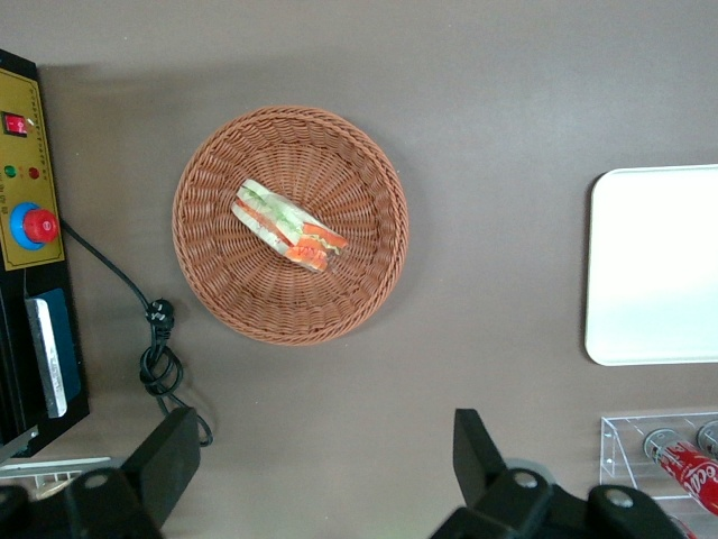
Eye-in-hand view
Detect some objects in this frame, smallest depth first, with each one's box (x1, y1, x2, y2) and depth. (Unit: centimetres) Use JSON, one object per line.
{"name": "wrapped sandwich", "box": [232, 179, 347, 272], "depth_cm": 47.2}
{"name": "yellow black control box", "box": [0, 64, 64, 271], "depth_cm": 51.9}
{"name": "round wicker basket", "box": [173, 107, 408, 345], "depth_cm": 56.0}
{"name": "red soda can", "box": [644, 429, 718, 515], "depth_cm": 57.0}
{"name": "white tray", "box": [586, 165, 718, 365], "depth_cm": 58.4}
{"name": "clear plastic bin", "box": [600, 411, 718, 539], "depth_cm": 62.8}

